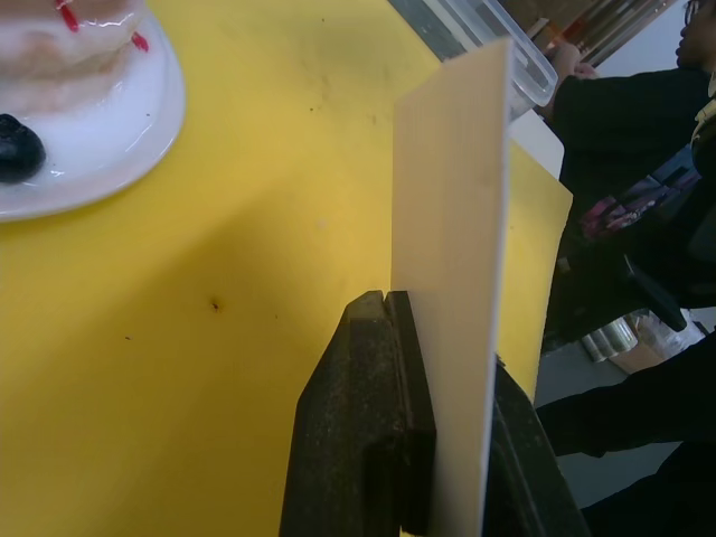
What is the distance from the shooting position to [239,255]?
0.138 m

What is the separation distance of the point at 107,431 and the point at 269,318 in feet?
0.168

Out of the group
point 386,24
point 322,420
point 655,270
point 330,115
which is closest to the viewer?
point 322,420

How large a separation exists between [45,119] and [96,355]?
0.058 meters

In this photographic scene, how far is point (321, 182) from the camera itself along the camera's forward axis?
0.186m

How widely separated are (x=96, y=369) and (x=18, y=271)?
0.029 meters

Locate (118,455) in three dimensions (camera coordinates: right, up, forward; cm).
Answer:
(-5.0, -3.9, 9.2)

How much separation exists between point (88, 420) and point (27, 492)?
0.050ft

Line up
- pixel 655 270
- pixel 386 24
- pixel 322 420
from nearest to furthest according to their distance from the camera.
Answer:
pixel 322 420 < pixel 386 24 < pixel 655 270

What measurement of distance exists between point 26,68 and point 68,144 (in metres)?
0.018

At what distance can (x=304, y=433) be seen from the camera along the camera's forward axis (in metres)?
0.060

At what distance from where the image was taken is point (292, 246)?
0.508 feet

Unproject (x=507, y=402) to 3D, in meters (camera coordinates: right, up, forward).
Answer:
(0.022, -0.019, 0.065)

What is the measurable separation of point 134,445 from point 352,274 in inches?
3.65

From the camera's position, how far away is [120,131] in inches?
4.74

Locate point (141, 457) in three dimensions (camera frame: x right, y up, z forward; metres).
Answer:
(-0.046, -0.040, 0.094)

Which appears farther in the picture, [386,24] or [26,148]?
[386,24]

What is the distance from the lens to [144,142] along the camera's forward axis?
125mm

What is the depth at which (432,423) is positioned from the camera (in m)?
0.059

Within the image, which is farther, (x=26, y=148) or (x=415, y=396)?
(x=26, y=148)

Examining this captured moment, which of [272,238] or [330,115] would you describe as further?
[330,115]

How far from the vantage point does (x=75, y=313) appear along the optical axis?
101mm

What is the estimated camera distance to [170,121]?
13.5 centimetres
